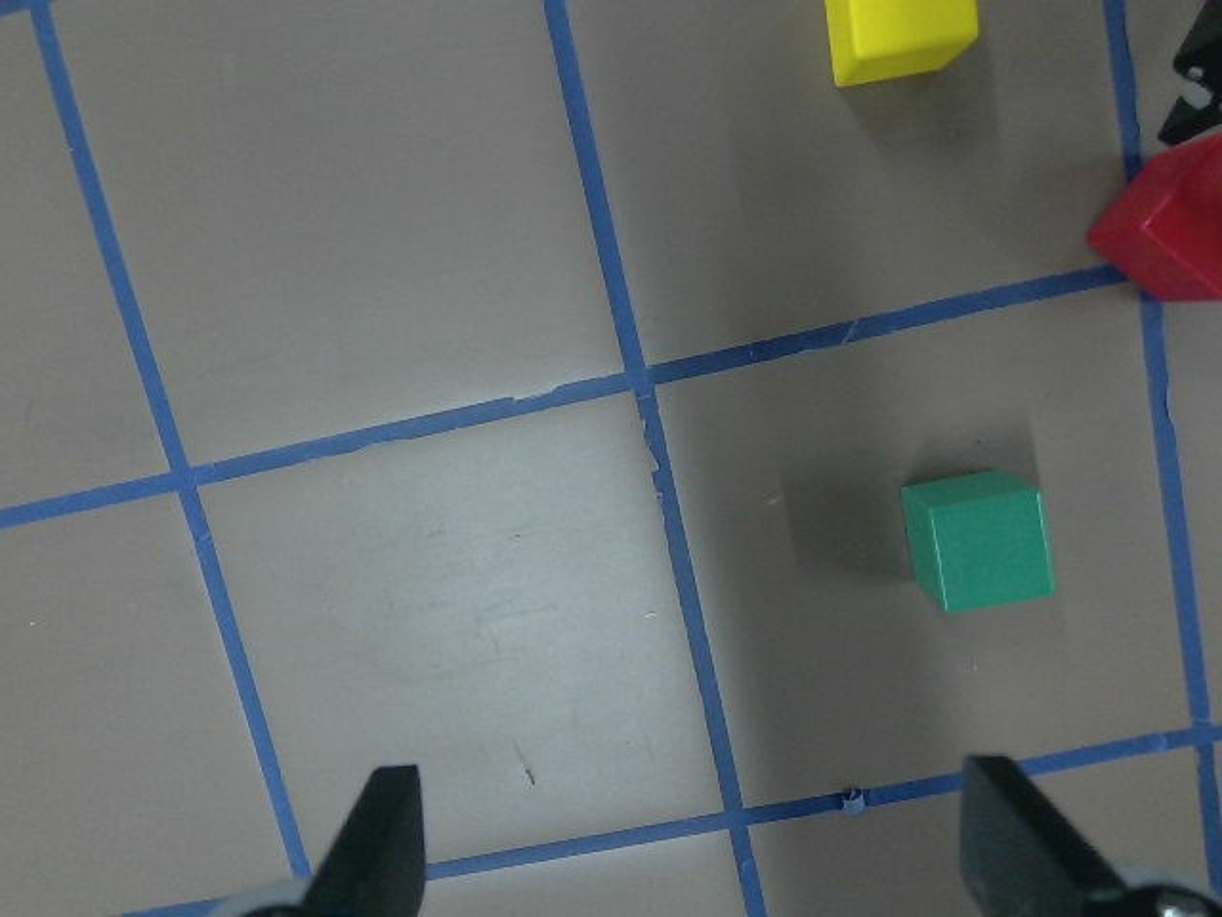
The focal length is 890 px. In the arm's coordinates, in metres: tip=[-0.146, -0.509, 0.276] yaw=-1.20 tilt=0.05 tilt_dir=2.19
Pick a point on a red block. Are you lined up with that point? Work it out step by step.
Red block: at (1159, 234)
Spot straight below the gripper: (673, 505)
Error right in the image ≈ 0.199 m
Error up in the image ≈ 0.121 m
Image right, in the arm's axes = (cos(yaw), sin(yaw)) = (cos(-1.20), sin(-1.20)) = (0.362, -0.932)
Image up, in the arm's axes = (-sin(yaw), cos(yaw)) = (0.932, 0.362)
Move = error right × image right + error up × image up = 0.199 × (0.362, -0.932) + 0.121 × (0.932, 0.362) = (0.185, -0.142) m
Target = tip + move = (-0.146, -0.509) + (0.185, -0.142) = (0.039, -0.651) m
Distance to move = √(0.185² + (-0.142)²) = 0.233 m
Lined up (within 0.02 m)? 0.233 ≥ 0.02, so no
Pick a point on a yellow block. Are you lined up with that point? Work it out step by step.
Yellow block: at (884, 39)
Spot straight below the gripper: (673, 505)
Error right in the image ≈ 0.086 m
Error up in the image ≈ 0.198 m
Image right, in the arm's axes = (cos(yaw), sin(yaw)) = (cos(-1.20), sin(-1.20)) = (0.362, -0.932)
Image up, in the arm's axes = (-sin(yaw), cos(yaw)) = (0.932, 0.362)
Move = error right × image right + error up × image up = 0.086 × (0.362, -0.932) + 0.198 × (0.932, 0.362) = (0.216, -0.008) m
Target = tip + move = (-0.146, -0.509) + (0.216, -0.008) = (0.070, -0.517) m
Distance to move = √(0.216² + (-0.008)²) = 0.216 m
Lined up (within 0.02 m)? 0.216 ≥ 0.02, so no
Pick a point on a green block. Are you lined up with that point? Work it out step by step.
Green block: at (978, 530)
Spot straight below the gripper: (673, 505)
Error right in the image ≈ 0.132 m
Error up in the image ≈ -0.003 m
Image right, in the arm's axes = (cos(yaw), sin(yaw)) = (cos(-1.20), sin(-1.20)) = (0.362, -0.932)
Image up, in the arm's axes = (-sin(yaw), cos(yaw)) = (0.932, 0.362)
Move = error right × image right + error up × image up = 0.132 × (0.362, -0.932) + (-0.003) × (0.932, 0.362) = (0.045, -0.124) m
Target = tip + move = (-0.146, -0.509) + (0.045, -0.124) = (-0.101, -0.633) m
Distance to move = √(0.045² + (-0.124)²) = 0.132 m
Lined up (within 0.02 m)? 0.132 ≥ 0.02, so no
